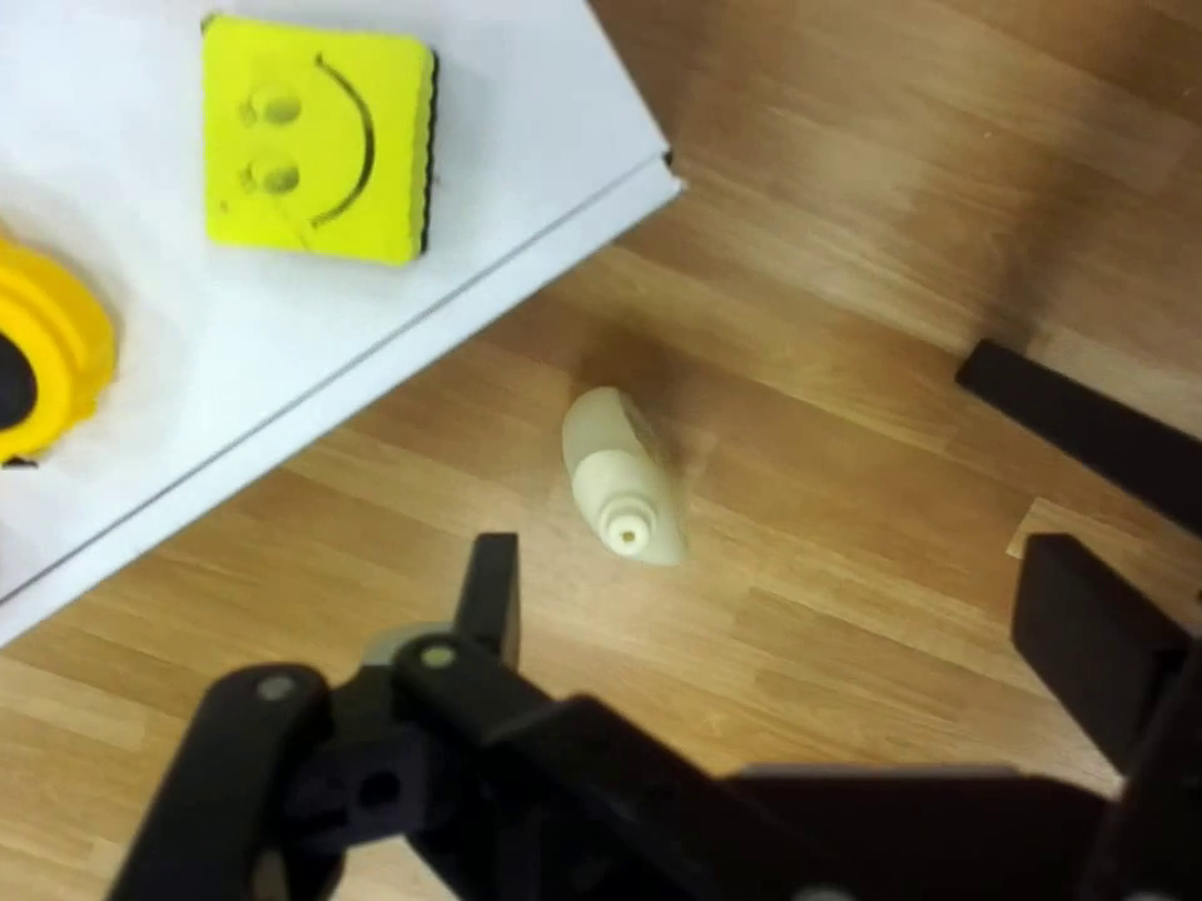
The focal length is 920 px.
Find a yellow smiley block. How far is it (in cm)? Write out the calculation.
Location: (319, 95)
Edges: (204, 127), (429, 154)
Apparent size = sqrt((429 - 204)^2 + (154 - 127)^2) = 227 px
Physical size ≈ 5.1 cm
Depth = focal length * physical size / apparent size = 920 * 5.1 / 227 = 20.7 cm
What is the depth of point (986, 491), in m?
0.370
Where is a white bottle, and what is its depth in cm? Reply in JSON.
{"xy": [620, 479], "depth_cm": 29.6}
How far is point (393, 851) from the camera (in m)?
0.429
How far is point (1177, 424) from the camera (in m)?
0.358
